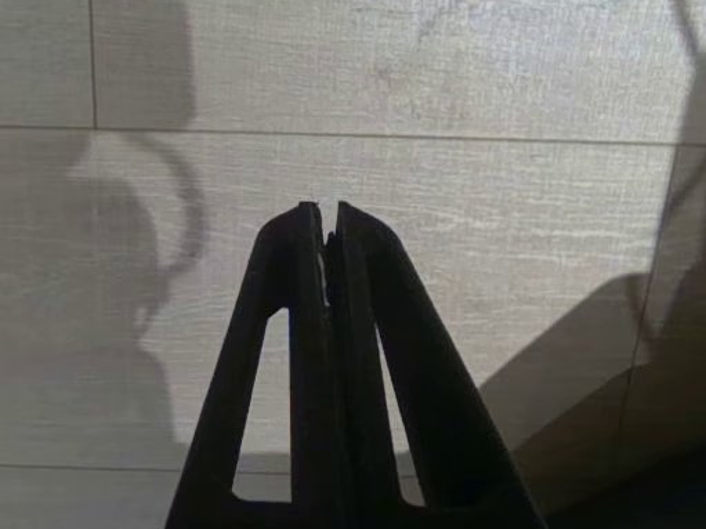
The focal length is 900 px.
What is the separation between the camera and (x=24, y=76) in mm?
411

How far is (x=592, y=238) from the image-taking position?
47.2 cm

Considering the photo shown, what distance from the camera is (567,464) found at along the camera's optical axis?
20.63 inches

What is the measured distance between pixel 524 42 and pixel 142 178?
0.19 meters

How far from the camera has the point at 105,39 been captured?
16.09 inches

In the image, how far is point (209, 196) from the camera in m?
0.44

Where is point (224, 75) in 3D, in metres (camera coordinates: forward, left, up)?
(0.421, 0.061, 0.090)

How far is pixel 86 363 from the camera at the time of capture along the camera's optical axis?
1.550 ft

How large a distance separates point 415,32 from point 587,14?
0.260ft

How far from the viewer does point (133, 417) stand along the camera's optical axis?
0.49m

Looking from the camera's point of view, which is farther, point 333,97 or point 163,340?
point 163,340

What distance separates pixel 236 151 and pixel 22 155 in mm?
105

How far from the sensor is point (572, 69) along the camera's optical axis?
437mm

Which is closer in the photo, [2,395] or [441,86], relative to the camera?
[441,86]

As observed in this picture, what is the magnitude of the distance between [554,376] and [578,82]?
6.27 inches

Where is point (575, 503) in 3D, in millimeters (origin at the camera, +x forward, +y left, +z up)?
(522, -124, -135)

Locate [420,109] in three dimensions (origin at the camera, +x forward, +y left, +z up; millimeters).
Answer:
(437, -31, 74)

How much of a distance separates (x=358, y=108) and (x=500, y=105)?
0.07 meters

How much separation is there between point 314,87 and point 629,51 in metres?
0.15

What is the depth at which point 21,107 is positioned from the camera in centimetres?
41.7

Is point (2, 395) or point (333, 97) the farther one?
point (2, 395)
